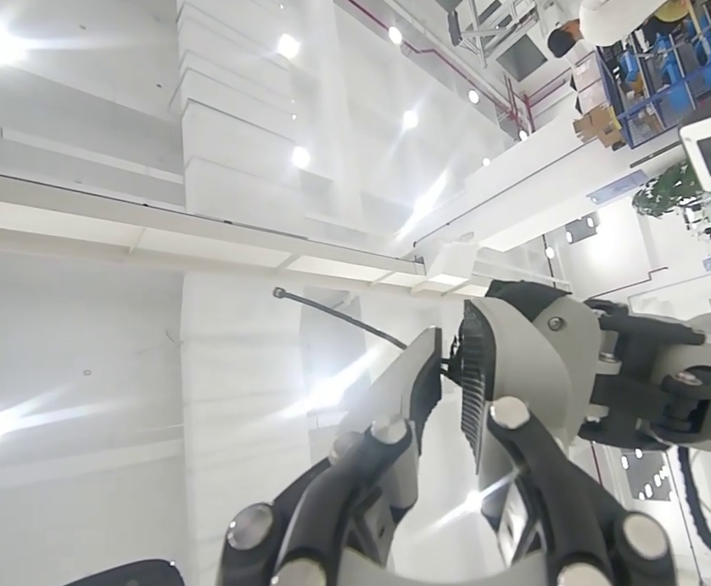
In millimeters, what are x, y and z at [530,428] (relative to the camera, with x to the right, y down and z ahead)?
(43, 33, 82)

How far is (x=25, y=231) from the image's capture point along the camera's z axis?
8.237 feet

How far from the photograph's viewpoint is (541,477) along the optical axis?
0.070 metres

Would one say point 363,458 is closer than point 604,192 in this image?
Yes

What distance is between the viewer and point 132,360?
123.60 inches

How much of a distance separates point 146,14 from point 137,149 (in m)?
1.699

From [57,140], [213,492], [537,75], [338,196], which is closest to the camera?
[213,492]

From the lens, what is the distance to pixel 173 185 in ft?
11.964

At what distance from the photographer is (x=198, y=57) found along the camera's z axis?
12.358 feet

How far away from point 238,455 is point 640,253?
20.562 ft

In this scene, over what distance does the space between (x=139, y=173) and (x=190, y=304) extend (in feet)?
4.132

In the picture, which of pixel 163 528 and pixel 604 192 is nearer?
pixel 163 528

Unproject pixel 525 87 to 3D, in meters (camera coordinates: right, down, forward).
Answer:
(3.170, -3.770, 6.728)

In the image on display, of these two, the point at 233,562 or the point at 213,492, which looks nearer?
the point at 233,562

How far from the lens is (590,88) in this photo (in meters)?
3.437

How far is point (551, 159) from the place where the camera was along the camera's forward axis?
153.76 inches

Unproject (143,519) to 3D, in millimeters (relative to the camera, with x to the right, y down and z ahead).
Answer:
(-1320, 1499, 2753)

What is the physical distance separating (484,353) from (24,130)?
403.7 cm

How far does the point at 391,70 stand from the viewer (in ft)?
19.714

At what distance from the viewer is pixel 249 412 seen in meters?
2.989

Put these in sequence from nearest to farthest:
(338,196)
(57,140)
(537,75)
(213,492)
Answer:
(213,492), (57,140), (338,196), (537,75)

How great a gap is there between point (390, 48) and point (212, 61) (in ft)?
11.018

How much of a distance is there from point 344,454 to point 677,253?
23.036 ft
